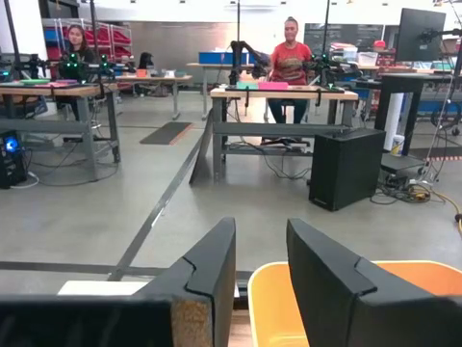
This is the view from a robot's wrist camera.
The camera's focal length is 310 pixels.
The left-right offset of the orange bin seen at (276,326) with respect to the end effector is 1.3 in to the right.
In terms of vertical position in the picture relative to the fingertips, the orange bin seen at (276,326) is further down.
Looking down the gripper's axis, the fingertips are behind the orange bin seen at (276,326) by 5.6 in.
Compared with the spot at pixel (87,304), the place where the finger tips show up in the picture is higher.
